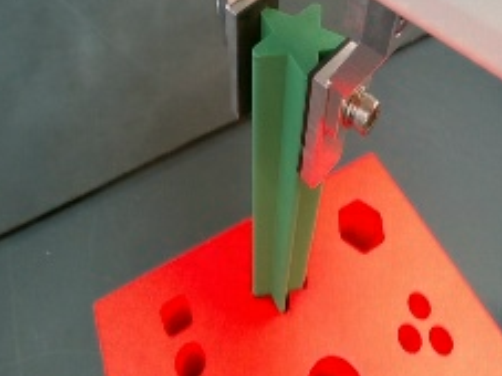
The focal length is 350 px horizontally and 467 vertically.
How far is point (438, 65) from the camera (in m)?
0.431
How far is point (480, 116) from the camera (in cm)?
39.0
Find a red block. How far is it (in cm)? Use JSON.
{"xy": [189, 359], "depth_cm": 22.2}
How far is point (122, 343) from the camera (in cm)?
21.2
